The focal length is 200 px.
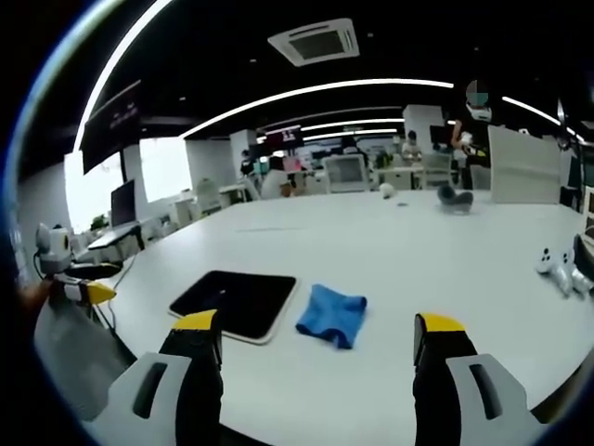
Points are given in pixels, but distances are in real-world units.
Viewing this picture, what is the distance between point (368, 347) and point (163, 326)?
1.082 feet

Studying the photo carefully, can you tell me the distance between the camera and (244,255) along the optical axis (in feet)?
1.639

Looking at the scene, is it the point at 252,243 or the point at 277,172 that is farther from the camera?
the point at 277,172

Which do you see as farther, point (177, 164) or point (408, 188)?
point (177, 164)

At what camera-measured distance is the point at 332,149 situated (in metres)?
5.513

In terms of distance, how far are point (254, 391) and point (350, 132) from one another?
21.110 feet

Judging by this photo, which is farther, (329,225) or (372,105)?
(372,105)

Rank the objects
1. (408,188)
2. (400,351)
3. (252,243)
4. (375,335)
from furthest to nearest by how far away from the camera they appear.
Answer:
(408,188) > (252,243) > (375,335) > (400,351)

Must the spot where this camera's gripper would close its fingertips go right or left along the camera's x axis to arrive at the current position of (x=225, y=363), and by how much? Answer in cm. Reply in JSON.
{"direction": "left", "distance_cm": 11.5}

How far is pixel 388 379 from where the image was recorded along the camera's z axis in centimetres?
14.7

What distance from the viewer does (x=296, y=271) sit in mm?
392

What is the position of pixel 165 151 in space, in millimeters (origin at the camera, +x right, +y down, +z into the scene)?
(-4046, -2146, 4226)

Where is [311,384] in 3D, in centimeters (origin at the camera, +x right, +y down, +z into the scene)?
(0.4, 16.6, 15.9)

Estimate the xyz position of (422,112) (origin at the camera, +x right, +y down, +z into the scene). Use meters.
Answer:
(3.390, -3.372, 4.351)

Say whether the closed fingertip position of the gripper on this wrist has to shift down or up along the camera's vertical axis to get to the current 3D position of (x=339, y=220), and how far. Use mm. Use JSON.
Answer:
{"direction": "up", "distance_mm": 78}

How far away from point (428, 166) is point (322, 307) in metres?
2.958

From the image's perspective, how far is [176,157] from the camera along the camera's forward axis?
4.595 m

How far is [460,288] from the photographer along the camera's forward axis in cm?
24.4

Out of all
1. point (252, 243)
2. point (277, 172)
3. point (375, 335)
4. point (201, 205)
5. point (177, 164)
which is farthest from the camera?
point (177, 164)

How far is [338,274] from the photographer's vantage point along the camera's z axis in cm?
36.4

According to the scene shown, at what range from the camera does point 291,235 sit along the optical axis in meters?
0.603

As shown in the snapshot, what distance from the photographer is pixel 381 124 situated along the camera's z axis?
5.262m

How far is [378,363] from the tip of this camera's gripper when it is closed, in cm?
12.5

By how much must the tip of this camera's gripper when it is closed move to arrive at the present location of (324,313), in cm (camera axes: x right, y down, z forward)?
(1.0, 5.7, 11.2)

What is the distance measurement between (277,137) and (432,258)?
3.091 meters

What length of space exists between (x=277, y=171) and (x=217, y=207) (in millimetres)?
1653

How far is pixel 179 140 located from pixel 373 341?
6.576 meters
